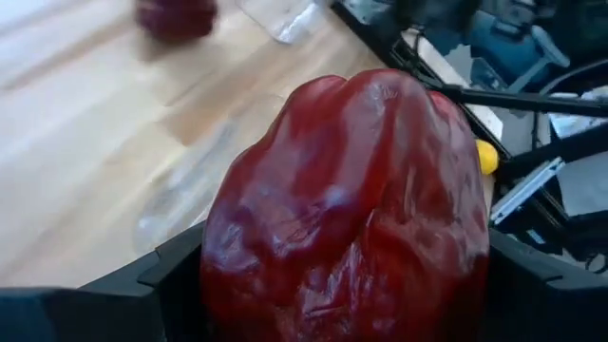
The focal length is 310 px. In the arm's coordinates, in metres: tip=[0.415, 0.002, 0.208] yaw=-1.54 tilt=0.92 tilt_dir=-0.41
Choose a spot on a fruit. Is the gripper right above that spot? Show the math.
Fruit: pixel (352, 209)
Where the gripper would land: (334, 227)
Offset right in the picture ≈ -0.022 m (measured parallel to the ground, though from here the point appears right of the landing spot)
Offset up in the picture ≈ -0.008 m (measured parallel to the ground, though from here the point appears above the landing spot)
Picture right, in the arm's axes = (cos(yaw), sin(yaw)) = (cos(-1.54), sin(-1.54)) = (0.031, -1.000)
Picture up, in the arm's axes = (-sin(yaw), cos(yaw)) = (1.000, 0.031)
Move = offset right × picture right + offset up × picture up = -0.022 × (0.031, -1.000) + (-0.008) × (1.000, 0.031) = (-0.009, 0.022) m
Target = tip + move = (0.415, 0.002) + (-0.009, 0.022) = (0.406, 0.024) m
Length of the move = √((-0.009)² + 0.022²) = 0.024 m
Lined up (within 0.02 m)? 0.024 ≥ 0.02, so no
